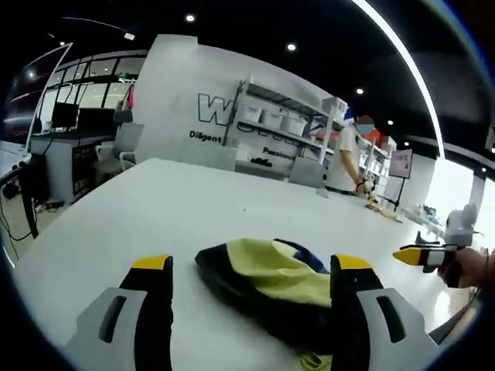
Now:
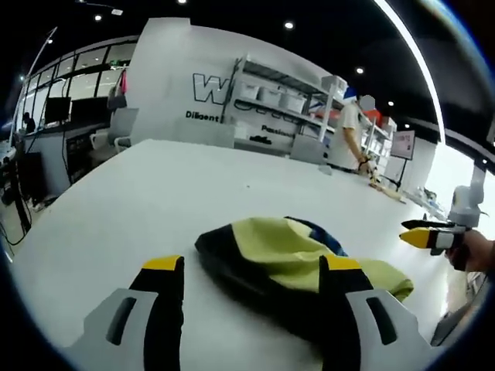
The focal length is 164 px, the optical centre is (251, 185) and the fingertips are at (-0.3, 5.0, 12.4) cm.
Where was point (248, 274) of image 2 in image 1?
[239, 285]
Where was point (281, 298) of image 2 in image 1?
[265, 305]
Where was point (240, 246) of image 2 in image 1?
[233, 261]
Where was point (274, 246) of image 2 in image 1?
[261, 263]
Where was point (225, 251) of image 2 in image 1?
[222, 267]
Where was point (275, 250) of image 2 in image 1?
[262, 266]
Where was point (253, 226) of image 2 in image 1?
[244, 246]
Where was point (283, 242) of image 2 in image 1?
[268, 259]
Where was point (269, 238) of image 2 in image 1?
[257, 256]
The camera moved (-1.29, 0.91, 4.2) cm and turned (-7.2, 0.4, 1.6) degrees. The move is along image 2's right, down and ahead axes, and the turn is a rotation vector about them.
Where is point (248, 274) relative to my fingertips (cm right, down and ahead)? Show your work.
Match in image 1: (239, 285)
Lens distortion: too large to triangulate
Depth ≈ 16.5 cm
Right of the camera ≈ -0.3 cm
Down from the camera ≈ 10.1 cm
From the fingertips = (right, down, depth) - fingertips = (-0.3, 10.1, 16.5) - (-0.3, 5.0, 12.4) = (0.0, 5.1, 4.1) cm
Between the fingers? no
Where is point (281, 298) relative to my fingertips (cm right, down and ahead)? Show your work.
Match in image 1: (265, 305)
Lens distortion: too large to triangulate
Depth ≈ 14.8 cm
Right of the camera ≈ 3.4 cm
Down from the camera ≈ 12.6 cm
From the fingertips = (right, down, depth) - fingertips = (3.4, 12.6, 14.8) - (-0.3, 5.0, 12.4) = (3.7, 7.6, 2.4) cm
Between the fingers? no
